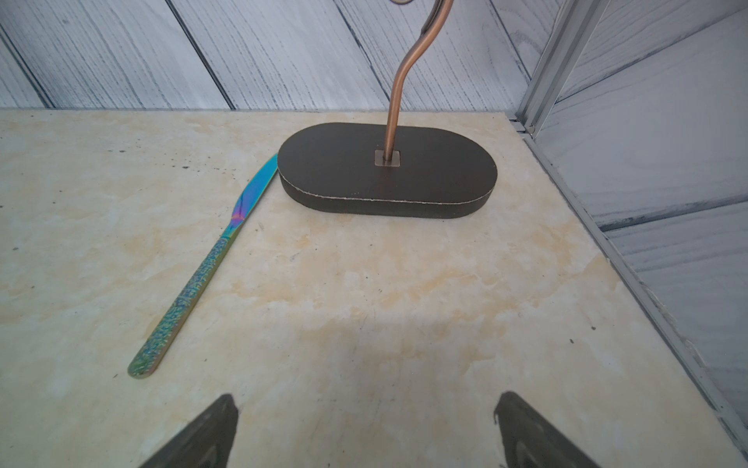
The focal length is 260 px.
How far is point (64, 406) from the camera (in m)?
0.141
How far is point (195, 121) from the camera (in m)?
0.300
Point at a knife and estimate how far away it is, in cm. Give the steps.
Position in the image: (194, 284)
Edge pixels: (135, 377), (276, 162)
Apparent size = sqrt((276 - 135)^2 + (377 - 162)^2) = 257 px
Real size ≈ 18.9 cm
Distance from the camera = focal length * real size / apparent size = 260 * 18.9 / 257 = 19.1 cm
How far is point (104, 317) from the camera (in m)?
0.170
